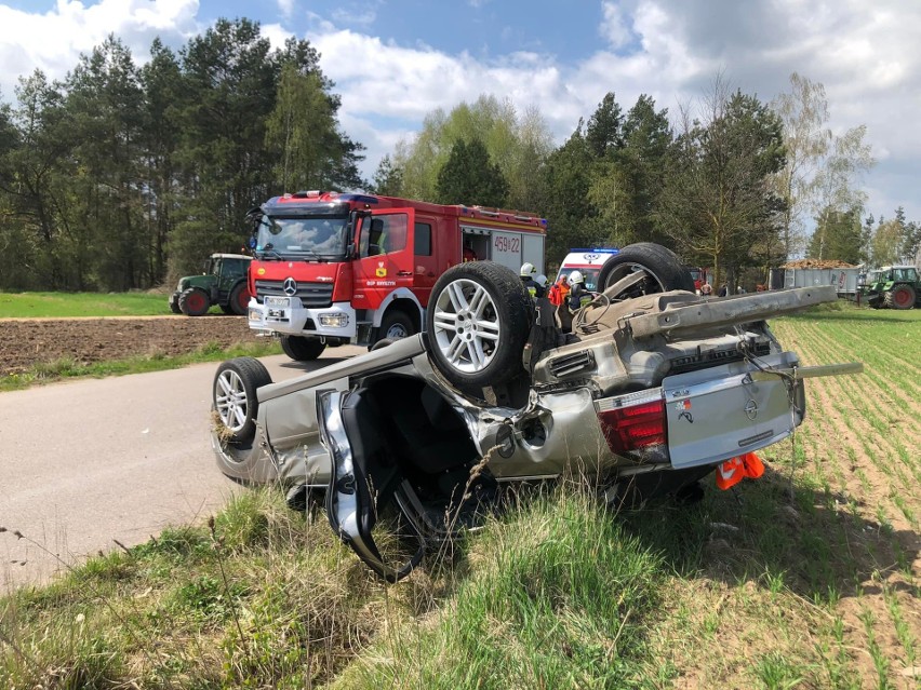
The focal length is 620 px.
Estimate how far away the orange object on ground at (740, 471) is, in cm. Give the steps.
Endpoints: (716, 481), (764, 464)
Actual span ≈ 26.1 cm
Span in pixels = sqrt((764 - 716)^2 + (481 - 464)^2) = 51 px
Distance from the camera = focal length * actual span / span in pixels = 620 * 26.1 / 51 = 317.3 cm
